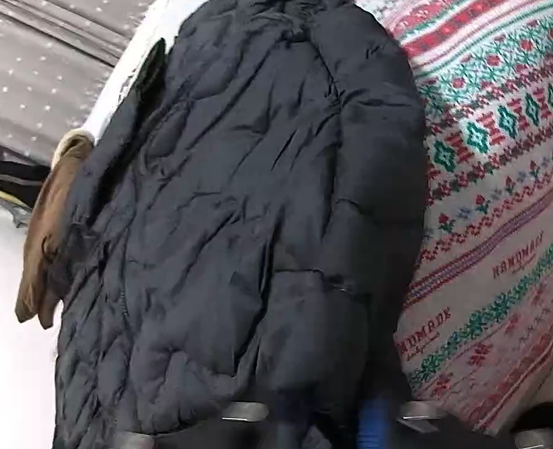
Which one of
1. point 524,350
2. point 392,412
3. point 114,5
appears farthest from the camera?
point 114,5

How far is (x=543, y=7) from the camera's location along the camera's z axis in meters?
0.139

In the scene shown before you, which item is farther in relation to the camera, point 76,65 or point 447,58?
point 76,65

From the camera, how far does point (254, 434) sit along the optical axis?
0.075 m

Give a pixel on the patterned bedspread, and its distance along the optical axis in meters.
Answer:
(517,181), 0.156 meters

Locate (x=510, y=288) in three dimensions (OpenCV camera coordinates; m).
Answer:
(0.127, 0.035, 0.174)

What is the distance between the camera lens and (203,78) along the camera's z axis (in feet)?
1.133

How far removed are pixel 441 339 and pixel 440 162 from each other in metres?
0.087

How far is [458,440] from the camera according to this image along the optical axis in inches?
2.47

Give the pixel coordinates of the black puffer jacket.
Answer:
[243, 212]

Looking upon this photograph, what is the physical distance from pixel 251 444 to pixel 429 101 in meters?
0.169

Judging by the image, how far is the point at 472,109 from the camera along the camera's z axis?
0.515ft

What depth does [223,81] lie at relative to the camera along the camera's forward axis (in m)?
0.313

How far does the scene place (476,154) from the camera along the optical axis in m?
0.154

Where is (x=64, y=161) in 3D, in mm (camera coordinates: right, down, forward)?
(-505, -150, 777)

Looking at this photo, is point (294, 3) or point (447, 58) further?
point (294, 3)

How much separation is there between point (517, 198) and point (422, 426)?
137 mm

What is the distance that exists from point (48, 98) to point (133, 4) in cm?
84.6

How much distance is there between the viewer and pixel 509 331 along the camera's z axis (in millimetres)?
191
